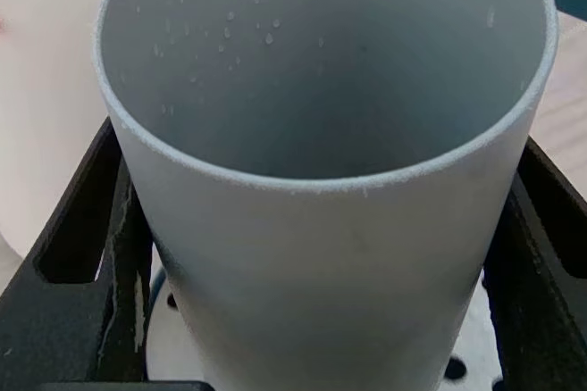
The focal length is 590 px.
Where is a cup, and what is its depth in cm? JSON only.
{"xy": [322, 162], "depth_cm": 15.0}
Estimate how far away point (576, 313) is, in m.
0.071
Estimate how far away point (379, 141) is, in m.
0.140
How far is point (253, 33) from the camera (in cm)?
12.6
